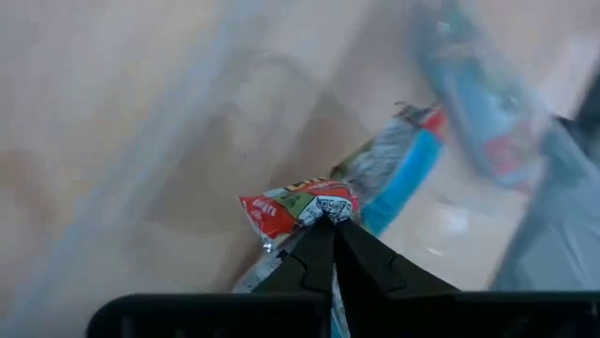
Query: What's the range from the camera to pixel (219,129)? A rough figure will do. Tell me briefly.
Result: Looks like 134 millimetres.
Query: checking depth order, pixel (312,78) or pixel (578,163) nearer the camera? Answer in a sentence.
Result: The nearer one is pixel (312,78).
Query: What's the camera depth reading for pixel (427,69)? A rough figure will do. Tell me briefly.
Result: About 172 millimetres from the camera.
Query: When you look at this photo, can you tell me which of the two, pixel (465,201) or pixel (47,163), is positioned farther away from the camera that took it? Answer in a sentence.
Result: Pixel (465,201) is further away.
Query: Determine whether pixel (77,88) is positioned at a distance of less than 51 millimetres from the camera.
Result: No
